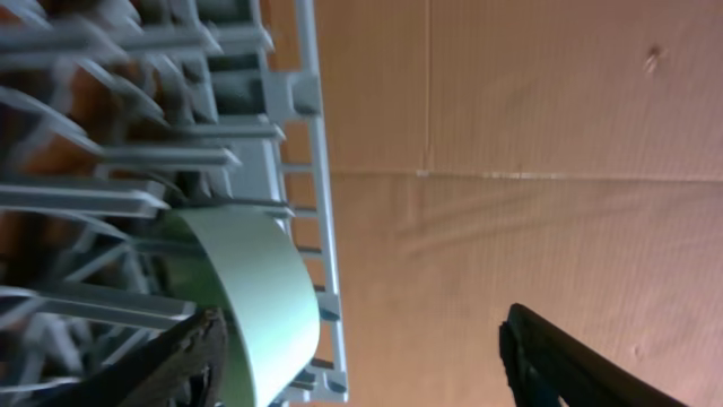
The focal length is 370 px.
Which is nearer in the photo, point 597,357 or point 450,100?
point 597,357

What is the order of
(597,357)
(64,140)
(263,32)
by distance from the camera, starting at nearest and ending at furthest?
(597,357), (64,140), (263,32)

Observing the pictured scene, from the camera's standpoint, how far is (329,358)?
0.38m

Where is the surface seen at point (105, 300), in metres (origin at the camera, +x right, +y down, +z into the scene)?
(-0.113, 0.044, 0.163)

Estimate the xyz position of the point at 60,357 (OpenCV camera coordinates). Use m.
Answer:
(-0.142, 0.075, 0.174)

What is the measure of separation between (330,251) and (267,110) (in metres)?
0.13

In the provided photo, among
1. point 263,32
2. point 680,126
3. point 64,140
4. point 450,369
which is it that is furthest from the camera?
point 450,369

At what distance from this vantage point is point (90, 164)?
18.7 cm

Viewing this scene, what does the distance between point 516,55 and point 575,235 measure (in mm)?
200

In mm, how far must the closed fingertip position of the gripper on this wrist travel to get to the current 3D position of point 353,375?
514

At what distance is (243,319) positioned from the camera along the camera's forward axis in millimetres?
162

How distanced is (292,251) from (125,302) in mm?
80

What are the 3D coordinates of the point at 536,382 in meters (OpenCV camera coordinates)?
(0.039, 0.040, 0.081)

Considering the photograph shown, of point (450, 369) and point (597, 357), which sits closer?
point (597, 357)

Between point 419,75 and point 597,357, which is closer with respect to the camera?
point 597,357

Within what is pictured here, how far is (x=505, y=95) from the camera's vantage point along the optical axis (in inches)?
14.34

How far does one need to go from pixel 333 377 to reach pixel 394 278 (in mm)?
145

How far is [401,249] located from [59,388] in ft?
1.13

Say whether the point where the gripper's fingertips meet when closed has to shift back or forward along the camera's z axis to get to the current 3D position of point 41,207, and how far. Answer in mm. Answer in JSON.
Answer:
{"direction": "forward", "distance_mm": 42}

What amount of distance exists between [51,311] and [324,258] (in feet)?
0.62

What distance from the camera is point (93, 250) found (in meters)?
0.19

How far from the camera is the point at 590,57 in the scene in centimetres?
33.6

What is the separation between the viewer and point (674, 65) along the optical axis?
0.32m

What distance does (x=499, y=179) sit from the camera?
39.4 centimetres

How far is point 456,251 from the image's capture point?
43.6 centimetres

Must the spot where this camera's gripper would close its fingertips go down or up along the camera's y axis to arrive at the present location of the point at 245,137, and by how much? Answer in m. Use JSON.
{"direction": "up", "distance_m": 0.074}

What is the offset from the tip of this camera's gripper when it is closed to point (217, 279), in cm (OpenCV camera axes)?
(-6.2, 0.0, 6.7)
